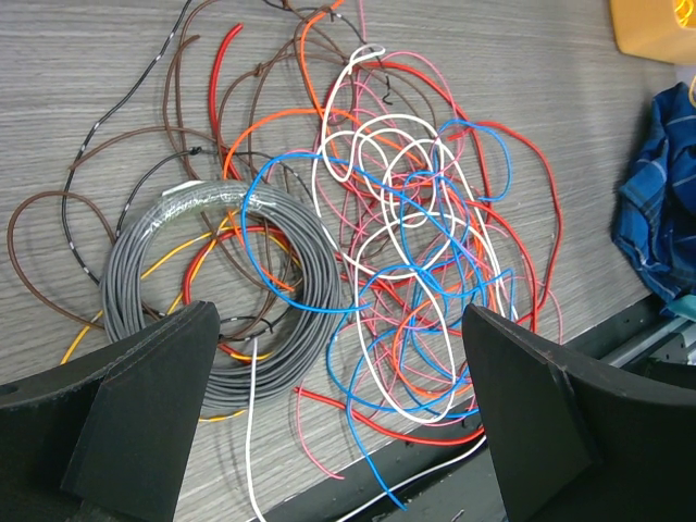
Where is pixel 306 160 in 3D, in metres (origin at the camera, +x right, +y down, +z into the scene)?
(-0.026, -0.063, 0.261)

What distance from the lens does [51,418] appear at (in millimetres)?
65

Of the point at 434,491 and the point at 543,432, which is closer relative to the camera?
the point at 543,432

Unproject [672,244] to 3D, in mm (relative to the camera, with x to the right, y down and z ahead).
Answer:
(354, -21, 461)

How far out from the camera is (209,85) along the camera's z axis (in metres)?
0.234

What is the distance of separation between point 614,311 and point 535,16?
0.996 feet

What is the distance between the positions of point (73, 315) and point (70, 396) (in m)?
0.141

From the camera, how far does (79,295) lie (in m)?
0.194

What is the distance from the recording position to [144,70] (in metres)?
0.217

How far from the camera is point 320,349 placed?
239mm

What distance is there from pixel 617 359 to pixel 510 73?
0.993ft

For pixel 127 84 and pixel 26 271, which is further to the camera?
pixel 127 84

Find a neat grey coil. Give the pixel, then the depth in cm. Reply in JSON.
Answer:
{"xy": [136, 255], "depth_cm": 19.2}

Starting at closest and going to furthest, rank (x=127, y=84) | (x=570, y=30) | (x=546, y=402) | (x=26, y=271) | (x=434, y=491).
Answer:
1. (x=546, y=402)
2. (x=26, y=271)
3. (x=127, y=84)
4. (x=434, y=491)
5. (x=570, y=30)

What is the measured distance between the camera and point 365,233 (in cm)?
27.5

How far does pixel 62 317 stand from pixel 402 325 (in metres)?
0.181

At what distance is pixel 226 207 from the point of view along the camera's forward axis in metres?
0.218

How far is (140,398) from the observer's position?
94mm
